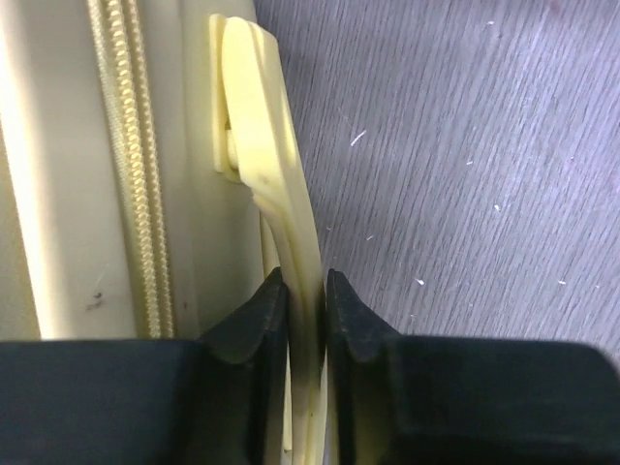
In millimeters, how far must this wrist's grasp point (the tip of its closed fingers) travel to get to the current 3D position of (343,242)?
51

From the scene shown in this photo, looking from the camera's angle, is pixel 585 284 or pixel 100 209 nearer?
pixel 100 209

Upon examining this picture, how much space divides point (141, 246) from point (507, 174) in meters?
0.149

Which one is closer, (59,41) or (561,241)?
(59,41)

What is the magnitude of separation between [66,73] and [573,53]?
0.172m

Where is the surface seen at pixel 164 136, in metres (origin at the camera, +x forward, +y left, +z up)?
(0.093, 0.036, 0.024)

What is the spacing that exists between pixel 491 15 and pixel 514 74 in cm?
2.5

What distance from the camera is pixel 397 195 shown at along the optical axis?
0.592 ft

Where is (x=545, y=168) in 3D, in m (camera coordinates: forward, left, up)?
(0.159, -0.099, 0.028)

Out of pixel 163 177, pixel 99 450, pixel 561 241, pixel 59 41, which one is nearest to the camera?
pixel 99 450

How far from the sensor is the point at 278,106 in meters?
0.116

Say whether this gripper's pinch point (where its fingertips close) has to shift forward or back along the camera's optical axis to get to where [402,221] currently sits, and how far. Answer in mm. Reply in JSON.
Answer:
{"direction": "forward", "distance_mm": 33}

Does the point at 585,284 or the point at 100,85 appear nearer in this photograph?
the point at 100,85

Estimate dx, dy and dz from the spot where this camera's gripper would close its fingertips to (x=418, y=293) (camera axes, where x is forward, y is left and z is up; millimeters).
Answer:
(39, -56, -12)

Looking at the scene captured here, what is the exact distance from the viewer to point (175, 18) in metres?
0.096

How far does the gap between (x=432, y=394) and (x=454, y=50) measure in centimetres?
16.4

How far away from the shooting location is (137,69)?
8.3cm

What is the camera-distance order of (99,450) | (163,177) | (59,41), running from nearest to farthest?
(99,450) < (59,41) < (163,177)

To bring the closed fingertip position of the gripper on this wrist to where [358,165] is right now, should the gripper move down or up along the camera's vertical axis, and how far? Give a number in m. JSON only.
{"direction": "up", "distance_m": 0.050}

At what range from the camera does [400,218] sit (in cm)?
18.3

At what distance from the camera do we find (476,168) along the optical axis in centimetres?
16.7

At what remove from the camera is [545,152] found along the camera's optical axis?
157 mm

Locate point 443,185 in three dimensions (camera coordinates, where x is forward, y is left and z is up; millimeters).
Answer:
(173, -61, 22)

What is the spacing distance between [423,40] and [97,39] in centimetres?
13.2

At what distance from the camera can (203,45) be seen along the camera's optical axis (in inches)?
4.23

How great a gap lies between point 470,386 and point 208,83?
4.14 inches

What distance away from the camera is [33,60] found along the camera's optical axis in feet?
0.227
